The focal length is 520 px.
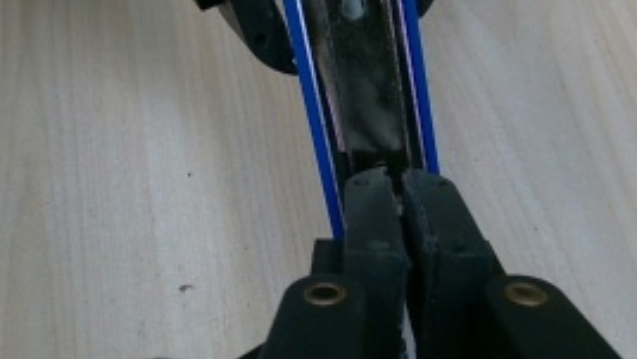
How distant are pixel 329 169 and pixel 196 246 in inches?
3.19

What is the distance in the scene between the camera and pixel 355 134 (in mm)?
93

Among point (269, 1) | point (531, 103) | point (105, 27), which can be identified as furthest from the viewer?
point (105, 27)

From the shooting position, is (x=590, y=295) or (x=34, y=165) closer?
(x=590, y=295)

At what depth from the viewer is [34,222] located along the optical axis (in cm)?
16.9

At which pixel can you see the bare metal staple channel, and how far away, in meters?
(364, 74), 0.089 meters

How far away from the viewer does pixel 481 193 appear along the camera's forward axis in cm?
16.2

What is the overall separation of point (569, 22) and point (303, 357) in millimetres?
173

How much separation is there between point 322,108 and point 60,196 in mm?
117

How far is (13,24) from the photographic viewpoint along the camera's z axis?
195 mm

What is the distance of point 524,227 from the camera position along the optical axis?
6.22 inches

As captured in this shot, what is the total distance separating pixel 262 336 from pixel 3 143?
0.359 ft

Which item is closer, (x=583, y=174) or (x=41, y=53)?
(x=583, y=174)

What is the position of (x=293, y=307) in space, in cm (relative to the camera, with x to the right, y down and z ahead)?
(-0.3, 1.7, 6.7)

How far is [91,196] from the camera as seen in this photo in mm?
171

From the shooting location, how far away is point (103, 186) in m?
0.17

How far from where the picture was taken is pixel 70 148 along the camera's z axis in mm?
177

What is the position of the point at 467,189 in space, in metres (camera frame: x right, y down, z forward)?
(0.048, 0.003, 0.163)
